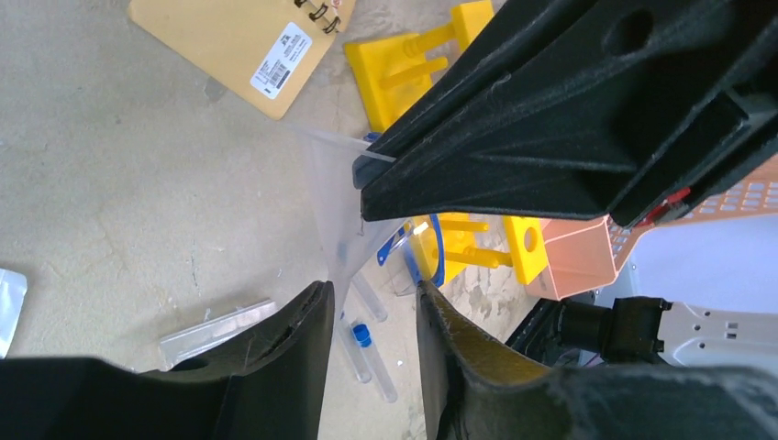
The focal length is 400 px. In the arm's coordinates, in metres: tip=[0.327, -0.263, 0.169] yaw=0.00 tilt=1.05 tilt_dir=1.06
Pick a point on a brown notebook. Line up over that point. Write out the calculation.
Brown notebook: pixel (258, 41)
Going straight down, the gripper lands at: (233, 265)
Gap right in the picture ≈ 0.006 m
Gap up in the picture ≈ 0.148 m
Picture right, in the arm's axes = (cos(yaw), sin(yaw)) = (cos(0.00), sin(0.00)) = (1.000, 0.000)
Picture up, in the arm's axes = (-sin(yaw), cos(yaw)) = (0.000, 1.000)
Move = gap right × picture right + gap up × picture up = 0.006 × (1.000, 0.000) + 0.148 × (0.000, 1.000) = (0.006, 0.148) m
New position = tip + move = (0.327, -0.263) + (0.006, 0.148) = (0.333, -0.115) m
Distance to move = √(0.006² + 0.148²) = 0.148 m
Lined up before moving (within 0.02 m)? 0.148 ≥ 0.02, so no
